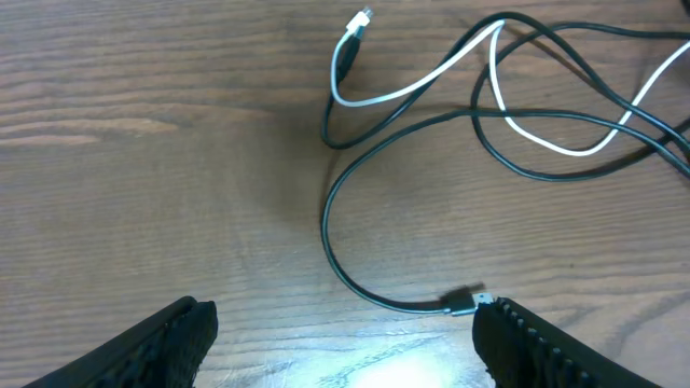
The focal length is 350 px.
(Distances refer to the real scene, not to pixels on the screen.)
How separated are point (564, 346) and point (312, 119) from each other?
229 mm

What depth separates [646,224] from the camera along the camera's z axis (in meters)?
0.261

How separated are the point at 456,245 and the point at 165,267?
213mm

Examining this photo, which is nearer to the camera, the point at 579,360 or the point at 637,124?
the point at 579,360

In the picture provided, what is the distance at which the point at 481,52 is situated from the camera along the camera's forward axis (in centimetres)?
27.8

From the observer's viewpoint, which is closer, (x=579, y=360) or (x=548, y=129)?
(x=579, y=360)

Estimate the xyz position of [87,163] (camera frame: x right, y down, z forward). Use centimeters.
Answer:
(-19.6, -2.4, 26.2)

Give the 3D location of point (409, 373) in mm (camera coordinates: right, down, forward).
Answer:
(43, 126, 245)

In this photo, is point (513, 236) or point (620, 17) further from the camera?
point (620, 17)

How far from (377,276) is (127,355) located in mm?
199

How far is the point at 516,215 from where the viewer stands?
261mm

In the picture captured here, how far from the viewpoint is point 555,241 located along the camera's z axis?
0.258m

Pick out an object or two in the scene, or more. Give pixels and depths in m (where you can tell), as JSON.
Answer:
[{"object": "white plug", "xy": [361, 18], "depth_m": 0.279}, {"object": "black cable", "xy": [325, 227]}, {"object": "white cable", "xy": [431, 78]}, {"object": "black plug", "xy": [466, 302], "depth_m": 0.249}]

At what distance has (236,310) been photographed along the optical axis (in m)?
0.249

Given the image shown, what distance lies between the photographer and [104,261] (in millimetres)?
252

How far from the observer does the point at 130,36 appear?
27.7 cm

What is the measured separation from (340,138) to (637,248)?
23.8 cm

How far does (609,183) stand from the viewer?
26.5 cm
